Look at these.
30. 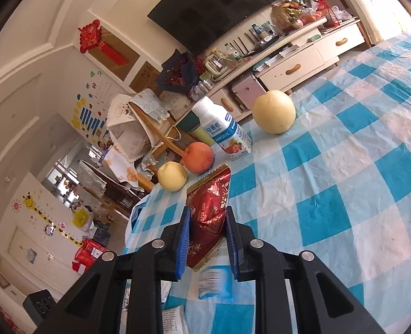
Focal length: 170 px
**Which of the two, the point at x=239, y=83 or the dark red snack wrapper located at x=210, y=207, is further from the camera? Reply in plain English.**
The point at x=239, y=83 lies farther out.

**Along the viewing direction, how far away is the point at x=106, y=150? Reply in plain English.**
Looks like 4.9 feet.

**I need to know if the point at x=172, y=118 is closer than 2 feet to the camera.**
no

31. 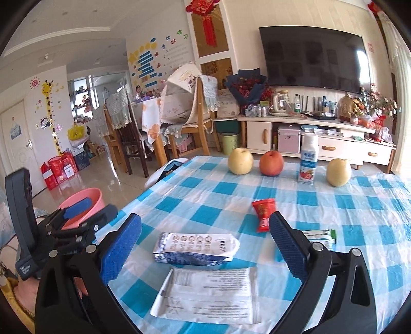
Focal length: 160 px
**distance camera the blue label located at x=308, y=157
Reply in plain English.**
I'd say 1.1 feet.

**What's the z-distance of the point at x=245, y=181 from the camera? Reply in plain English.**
Roughly 1.5 feet from the viewpoint.

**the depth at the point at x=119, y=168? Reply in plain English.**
6.8 feet.

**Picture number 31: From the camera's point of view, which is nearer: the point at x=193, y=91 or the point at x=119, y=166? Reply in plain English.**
The point at x=193, y=91 is nearer the lens.

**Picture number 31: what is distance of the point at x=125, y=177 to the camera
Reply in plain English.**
It's about 5.7 feet away.

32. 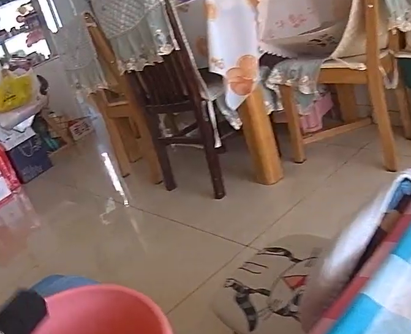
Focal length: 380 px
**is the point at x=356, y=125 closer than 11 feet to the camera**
yes

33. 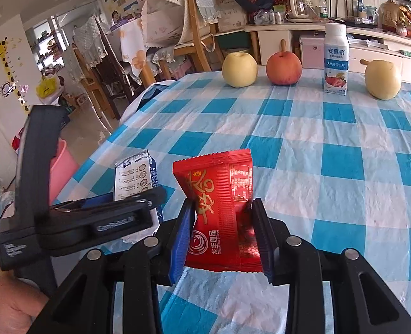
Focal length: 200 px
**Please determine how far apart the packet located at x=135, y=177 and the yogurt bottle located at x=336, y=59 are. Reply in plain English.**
They're about 1.2 feet apart.

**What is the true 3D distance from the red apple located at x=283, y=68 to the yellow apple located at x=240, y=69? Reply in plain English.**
Roughly 0.3 feet.

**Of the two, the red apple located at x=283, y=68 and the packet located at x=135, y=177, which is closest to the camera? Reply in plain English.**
The nearer one is the packet.

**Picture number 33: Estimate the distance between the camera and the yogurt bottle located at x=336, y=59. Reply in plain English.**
0.8 feet.

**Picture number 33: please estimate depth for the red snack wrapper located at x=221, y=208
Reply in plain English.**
0.4 feet.

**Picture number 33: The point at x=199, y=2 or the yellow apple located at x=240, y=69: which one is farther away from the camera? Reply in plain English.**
The point at x=199, y=2, it's more distant.

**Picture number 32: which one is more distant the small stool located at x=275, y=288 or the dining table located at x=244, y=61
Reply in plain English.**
The dining table is more distant.

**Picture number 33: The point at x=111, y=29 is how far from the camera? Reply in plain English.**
It's about 3.7 feet away.

